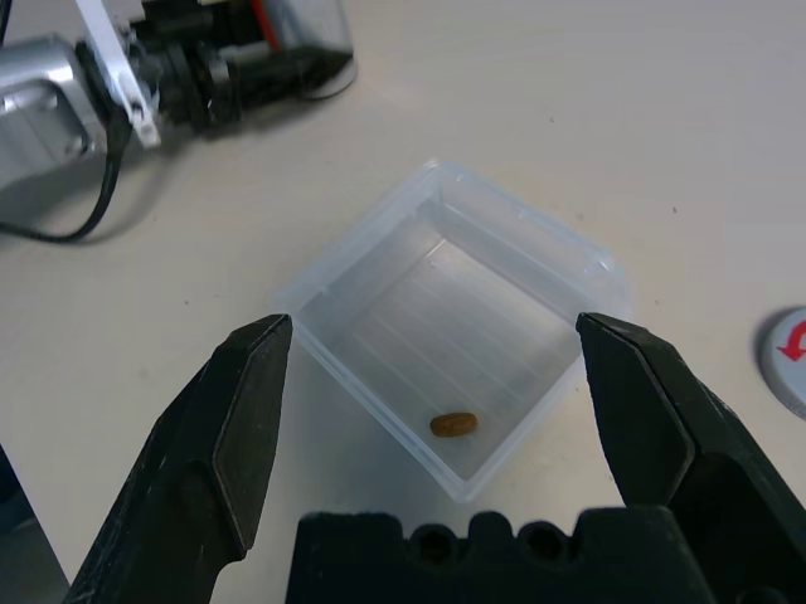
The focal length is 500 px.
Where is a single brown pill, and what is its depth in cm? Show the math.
Position in the image: (455, 424)
Edges: (430, 427), (478, 422)
Span in the image = sqrt((478 - 430)^2 + (427 - 422)^2) = 48 px
Physical span: about 2.1 cm
Distance from the camera = focal length * physical span / span in the image = 500 * 2.1 / 48 = 21.9 cm
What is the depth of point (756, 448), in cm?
7.6
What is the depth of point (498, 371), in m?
0.23
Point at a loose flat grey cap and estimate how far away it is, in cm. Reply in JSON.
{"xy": [791, 359], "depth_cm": 20.1}
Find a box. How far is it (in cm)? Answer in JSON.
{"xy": [441, 313], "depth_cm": 25.3}
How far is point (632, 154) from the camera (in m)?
0.29
